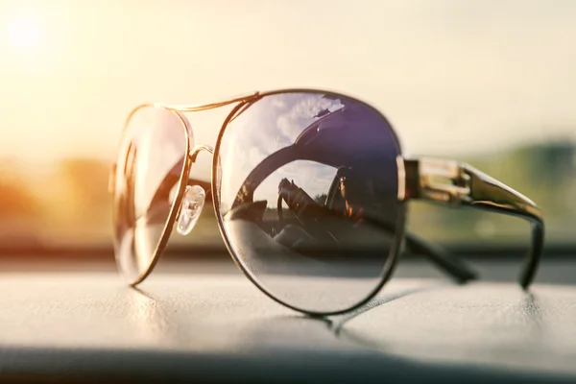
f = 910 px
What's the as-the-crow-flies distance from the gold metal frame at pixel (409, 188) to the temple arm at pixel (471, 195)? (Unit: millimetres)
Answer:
22 millimetres.
